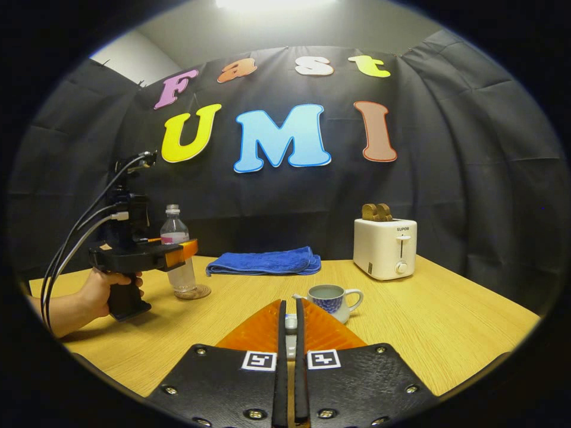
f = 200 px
1. Does the camera see the spot at pixel (x=241, y=319) from a shorter distance than the spot at pixel (x=308, y=219)? Write 1 for yes and 0 for no.
1
2. Does the camera see the spot at pixel (x=347, y=125) from a shorter distance than the spot at pixel (x=342, y=309)? Write 1 for yes and 0 for no.
0
3. Does the camera see the spot at pixel (x=433, y=128) from a shorter distance than the spot at pixel (x=153, y=142)? Write 1 for yes and 0 for no.
1
4. Find the depth of the spot at pixel (x=252, y=244). Round it. Answer in a sentence.
The spot at pixel (x=252, y=244) sits about 69 cm away.
5. Judging from the image, how far is the spot at pixel (x=153, y=142) from the spot at pixel (x=252, y=244)? Round it. Tell me briefly.
About 74 cm apart.
